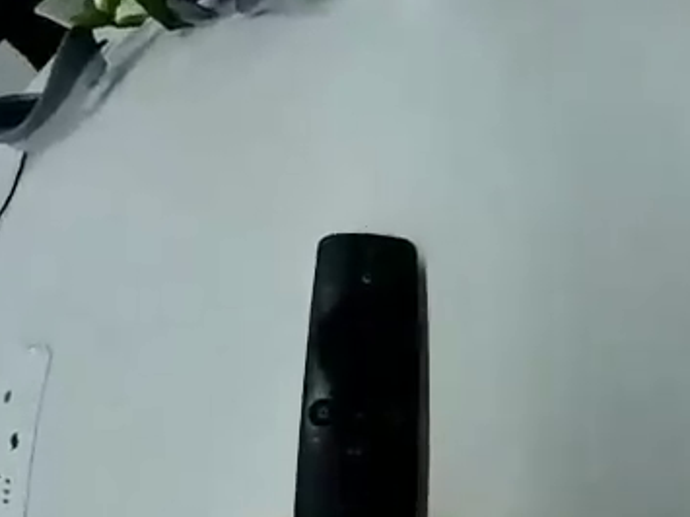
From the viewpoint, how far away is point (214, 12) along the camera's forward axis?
0.362m

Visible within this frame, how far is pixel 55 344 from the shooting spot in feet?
0.670

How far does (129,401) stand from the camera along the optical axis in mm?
169

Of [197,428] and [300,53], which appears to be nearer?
[197,428]

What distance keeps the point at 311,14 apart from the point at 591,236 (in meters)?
0.293

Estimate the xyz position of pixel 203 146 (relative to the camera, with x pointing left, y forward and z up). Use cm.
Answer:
(9.0, 24.9, 7.5)

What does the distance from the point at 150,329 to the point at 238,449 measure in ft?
0.262

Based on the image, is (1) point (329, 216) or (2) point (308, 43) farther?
(2) point (308, 43)

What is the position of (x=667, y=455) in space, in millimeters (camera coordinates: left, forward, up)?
(-119, 102, -64)

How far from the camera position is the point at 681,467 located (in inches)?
3.86

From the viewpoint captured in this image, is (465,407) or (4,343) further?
(4,343)

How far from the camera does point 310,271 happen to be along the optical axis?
17.7 centimetres

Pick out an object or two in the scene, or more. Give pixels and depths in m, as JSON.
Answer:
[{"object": "white table", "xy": [648, 243], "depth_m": 0.146}, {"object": "black remote", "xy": [356, 440], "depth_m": 0.110}]

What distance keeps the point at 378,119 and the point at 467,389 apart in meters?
0.150

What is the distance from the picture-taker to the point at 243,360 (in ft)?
0.537

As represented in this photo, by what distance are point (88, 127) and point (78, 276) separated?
7.98 inches

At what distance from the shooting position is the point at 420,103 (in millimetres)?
217

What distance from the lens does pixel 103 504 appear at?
0.145 metres
